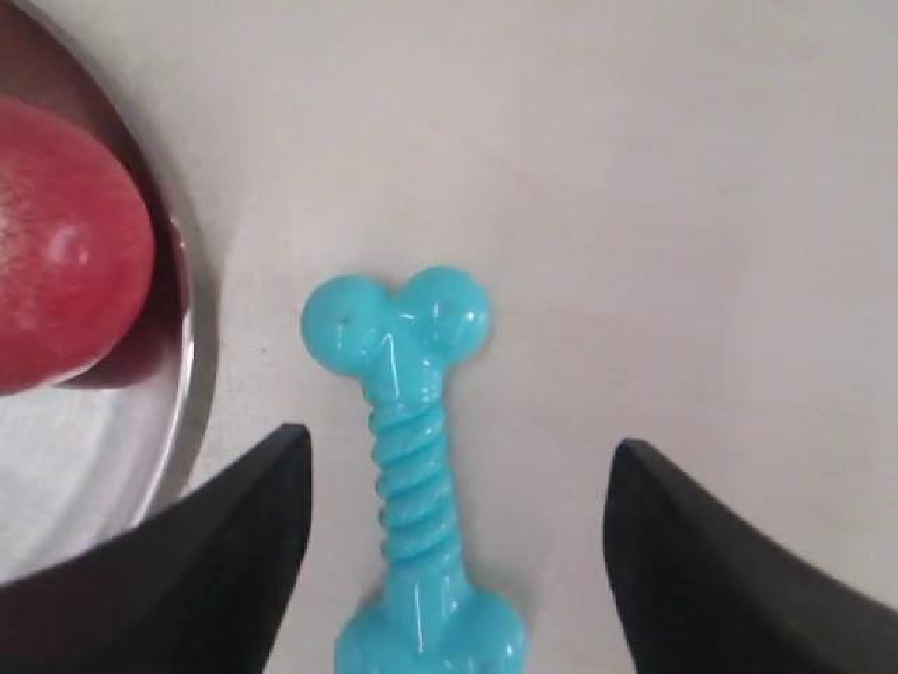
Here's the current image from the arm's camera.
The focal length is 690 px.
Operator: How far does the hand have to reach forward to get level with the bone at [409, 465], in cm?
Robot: 8.1
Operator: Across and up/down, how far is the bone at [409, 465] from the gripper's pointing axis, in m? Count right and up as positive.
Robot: [-0.012, -0.045]
